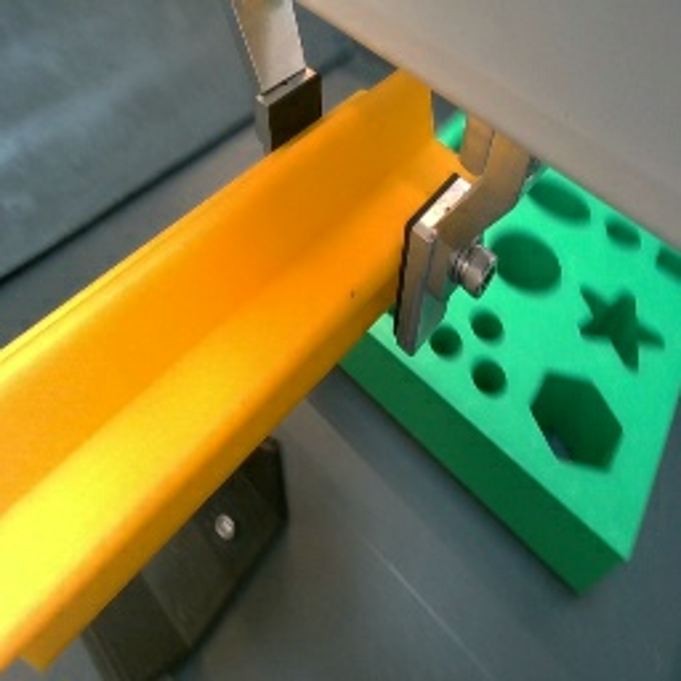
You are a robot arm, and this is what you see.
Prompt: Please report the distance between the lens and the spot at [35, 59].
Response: 36.9 centimetres.

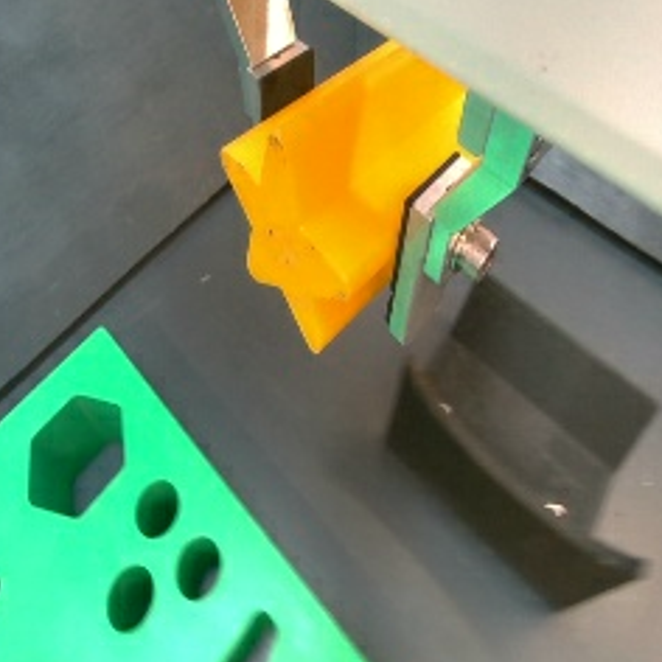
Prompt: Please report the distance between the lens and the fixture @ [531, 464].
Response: 27.5 centimetres.

